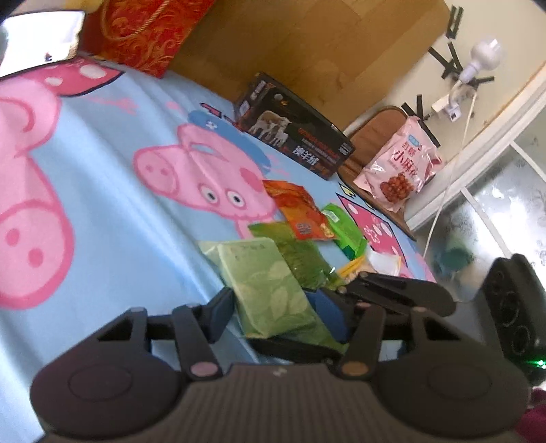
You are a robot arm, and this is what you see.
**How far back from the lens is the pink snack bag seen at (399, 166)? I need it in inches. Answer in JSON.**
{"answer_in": 21.1}

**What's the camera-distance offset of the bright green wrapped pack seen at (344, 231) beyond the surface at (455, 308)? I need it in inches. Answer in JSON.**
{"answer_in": 6.1}

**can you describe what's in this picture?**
a black gripper is at a light green packet on a blue sheet with pink cartoon patterns, with colorful snack packets, a dark box and a pink bag further back.

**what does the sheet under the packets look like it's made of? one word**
fabric

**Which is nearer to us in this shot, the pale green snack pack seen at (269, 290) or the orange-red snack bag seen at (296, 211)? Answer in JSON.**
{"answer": "pale green snack pack"}

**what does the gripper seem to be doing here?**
it seems to be picking up or placing a light green packet among some other packets.

